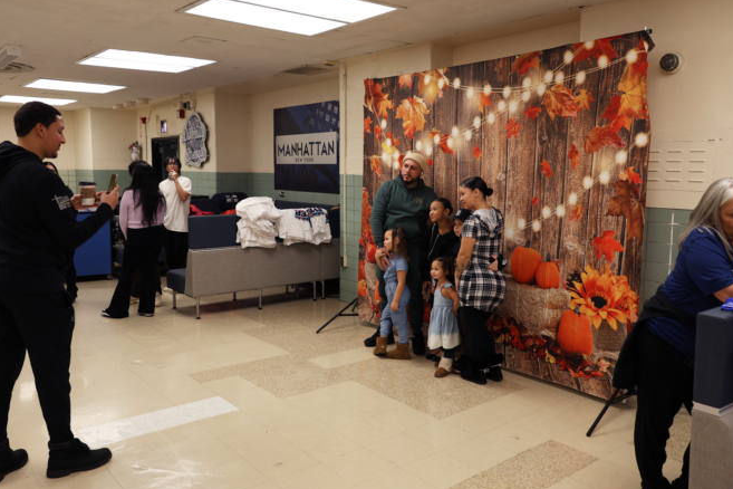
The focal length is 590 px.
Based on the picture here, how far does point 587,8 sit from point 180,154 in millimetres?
8187

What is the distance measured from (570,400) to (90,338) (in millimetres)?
4106

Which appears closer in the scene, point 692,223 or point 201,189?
point 692,223

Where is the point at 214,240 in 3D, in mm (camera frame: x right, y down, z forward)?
(-1588, -42, 6139)

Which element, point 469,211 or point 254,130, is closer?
point 469,211

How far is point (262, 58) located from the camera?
251 inches

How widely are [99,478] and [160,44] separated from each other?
13.7 ft

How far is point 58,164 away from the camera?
1307cm

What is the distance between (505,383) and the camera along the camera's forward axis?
171 inches

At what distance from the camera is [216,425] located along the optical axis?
3.55 meters

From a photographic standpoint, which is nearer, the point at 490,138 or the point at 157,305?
the point at 490,138

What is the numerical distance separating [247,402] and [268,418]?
0.31m

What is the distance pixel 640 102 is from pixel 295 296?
4706 mm

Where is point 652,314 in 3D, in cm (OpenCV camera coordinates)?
(127, 31, 259)

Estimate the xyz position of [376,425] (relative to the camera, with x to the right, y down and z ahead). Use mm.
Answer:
(61, 1103, 3579)

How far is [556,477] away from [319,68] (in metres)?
5.57

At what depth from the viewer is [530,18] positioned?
15.0ft

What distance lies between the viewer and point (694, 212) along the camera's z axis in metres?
2.51

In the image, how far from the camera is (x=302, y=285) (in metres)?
7.68

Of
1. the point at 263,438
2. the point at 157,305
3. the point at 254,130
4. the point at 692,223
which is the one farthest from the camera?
the point at 254,130

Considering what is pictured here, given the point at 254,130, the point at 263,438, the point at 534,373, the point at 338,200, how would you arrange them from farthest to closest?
the point at 254,130
the point at 338,200
the point at 534,373
the point at 263,438

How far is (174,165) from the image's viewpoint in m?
6.70

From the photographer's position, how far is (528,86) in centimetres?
426
